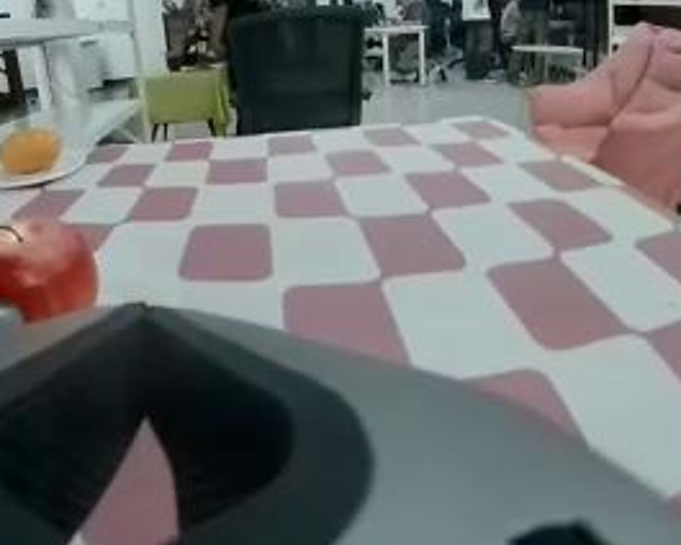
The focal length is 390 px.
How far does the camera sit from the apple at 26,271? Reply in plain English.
Looking through the camera, the apple at 26,271 is about 15 centimetres away.
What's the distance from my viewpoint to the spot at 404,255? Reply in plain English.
The spot at 404,255 sits 31 centimetres from the camera.
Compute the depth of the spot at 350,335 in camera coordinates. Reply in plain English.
Relative to the camera, the spot at 350,335 sits at a depth of 24 centimetres.
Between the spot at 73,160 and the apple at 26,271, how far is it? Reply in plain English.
The segment joining the apple at 26,271 and the spot at 73,160 has a length of 39 centimetres.
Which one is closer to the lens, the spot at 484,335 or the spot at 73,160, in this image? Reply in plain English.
In this photo, of the spot at 484,335 and the spot at 73,160, the one closer to the camera is the spot at 484,335.
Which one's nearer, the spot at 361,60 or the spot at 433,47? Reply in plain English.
For the spot at 361,60 versus the spot at 433,47, closer to the camera is the spot at 361,60.
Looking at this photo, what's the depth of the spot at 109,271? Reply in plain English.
The camera is separated from the spot at 109,271 by 26 centimetres.
